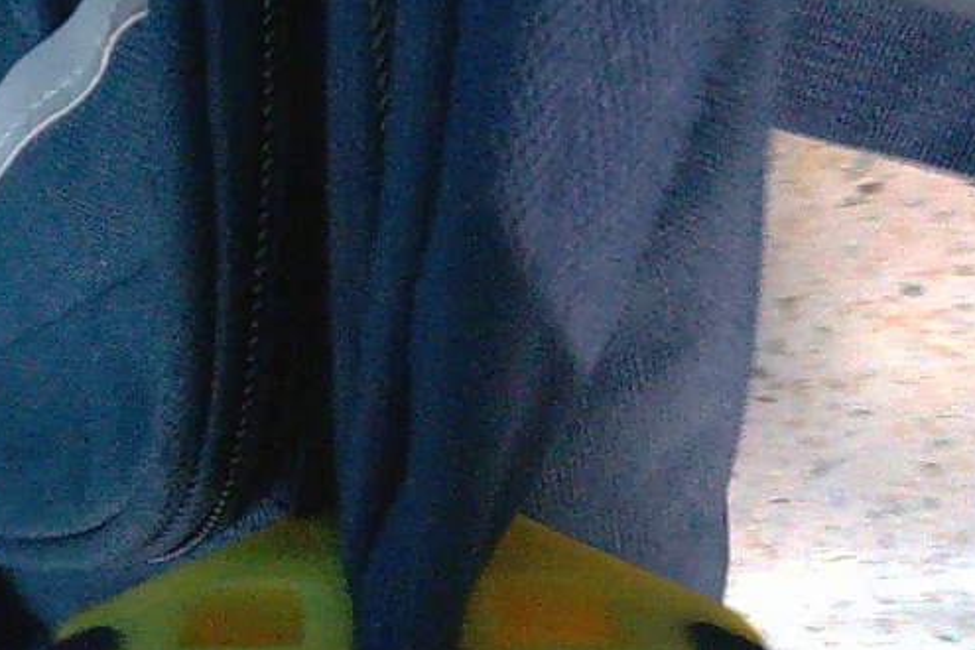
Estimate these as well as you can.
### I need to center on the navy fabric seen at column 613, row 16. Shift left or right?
right

